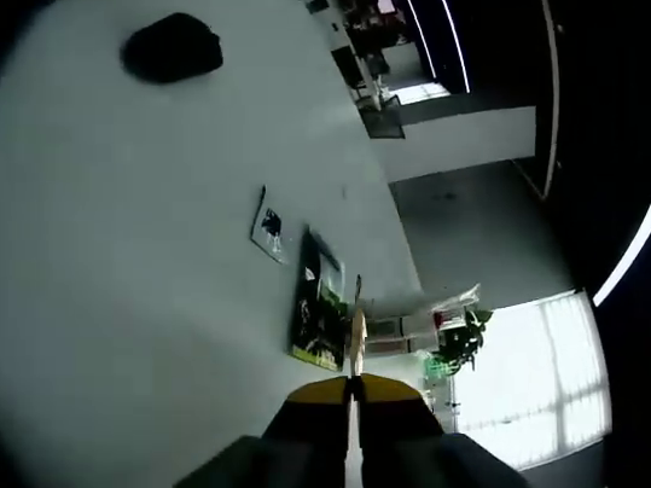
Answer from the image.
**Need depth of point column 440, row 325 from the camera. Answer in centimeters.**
32.1

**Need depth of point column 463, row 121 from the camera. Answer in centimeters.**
229.3

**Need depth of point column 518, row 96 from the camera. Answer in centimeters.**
207.0

